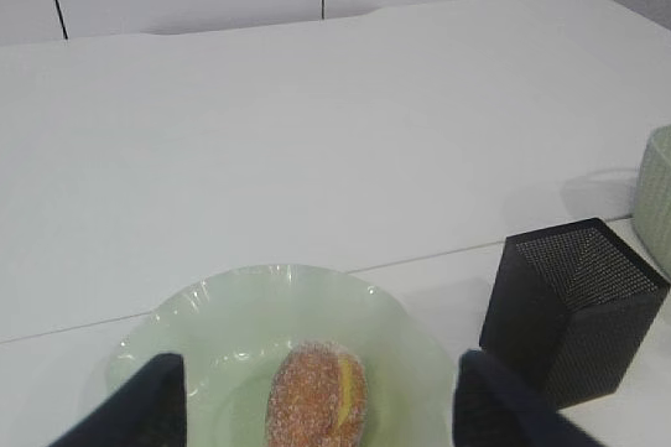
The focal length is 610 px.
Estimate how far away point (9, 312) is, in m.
0.50
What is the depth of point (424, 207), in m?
0.61
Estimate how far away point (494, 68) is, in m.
0.85
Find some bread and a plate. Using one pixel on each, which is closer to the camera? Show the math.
Bread: at (317, 394), depth ≈ 36.1 cm
Plate: at (235, 323), depth ≈ 45.1 cm
Compare the depths: 36.1 < 45.1
Answer: bread
